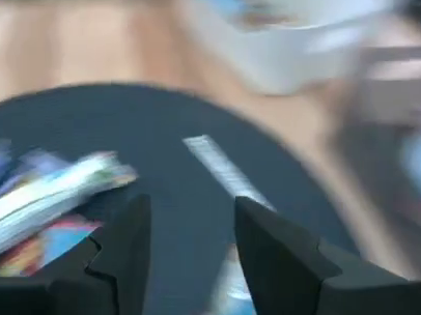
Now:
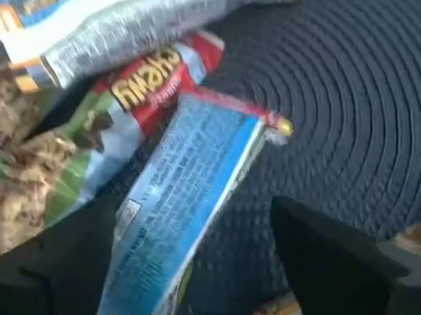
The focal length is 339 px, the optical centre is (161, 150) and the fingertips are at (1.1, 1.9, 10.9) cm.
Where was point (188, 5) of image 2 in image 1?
[53, 205]
